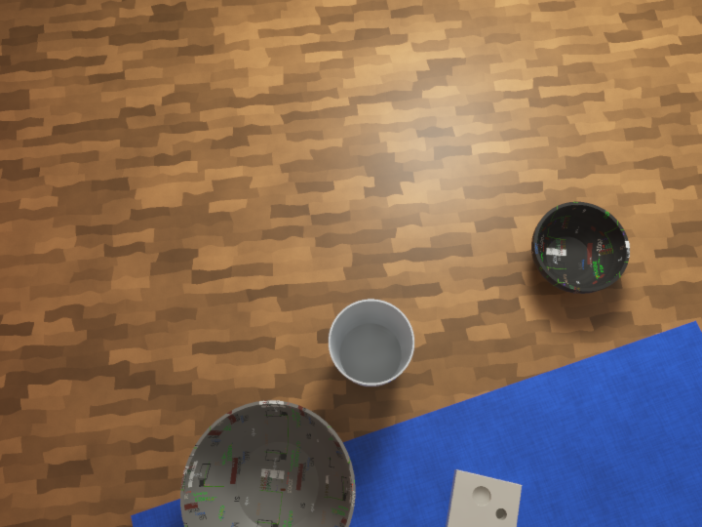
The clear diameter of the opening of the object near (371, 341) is 0.08 meters.
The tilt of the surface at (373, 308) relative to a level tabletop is 87 degrees.
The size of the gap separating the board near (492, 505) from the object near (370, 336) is 0.11 meters.
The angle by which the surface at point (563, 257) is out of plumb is 90 degrees.
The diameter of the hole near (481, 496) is 0.02 meters.
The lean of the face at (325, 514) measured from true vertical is 44 degrees.
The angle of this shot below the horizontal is 73 degrees.
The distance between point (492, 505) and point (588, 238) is 0.31 meters.
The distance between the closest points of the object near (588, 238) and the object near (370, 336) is 0.16 meters.
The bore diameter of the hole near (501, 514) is 0.01 meters.
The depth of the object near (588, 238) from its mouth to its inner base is 0.04 meters.
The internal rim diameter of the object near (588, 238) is 0.09 meters.
